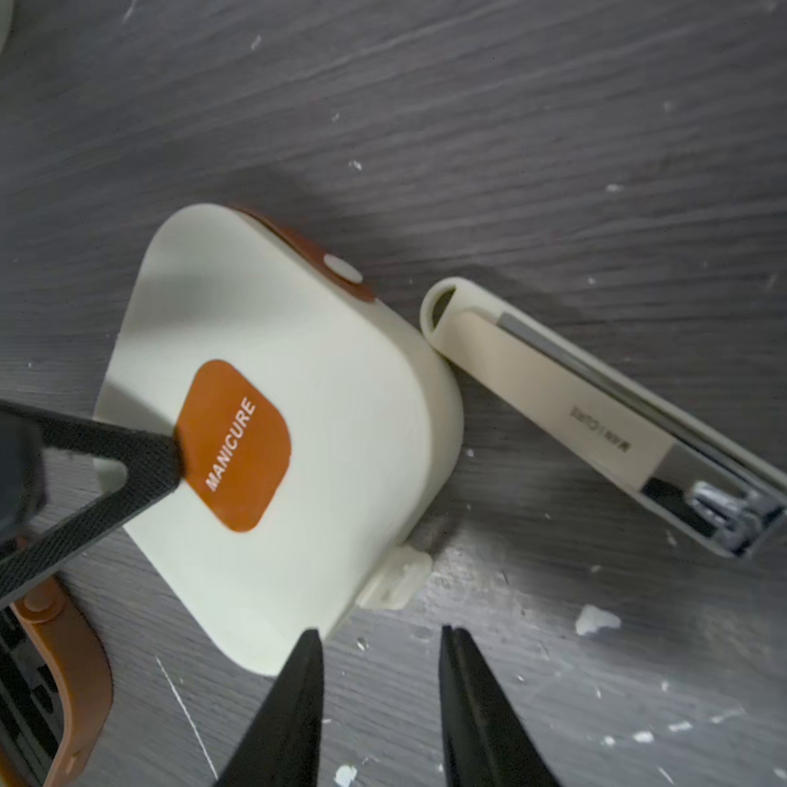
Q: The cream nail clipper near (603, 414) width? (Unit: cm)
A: Probably around 2.2 centimeters.
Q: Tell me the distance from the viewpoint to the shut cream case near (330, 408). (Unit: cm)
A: About 10.8 centimeters from the camera.
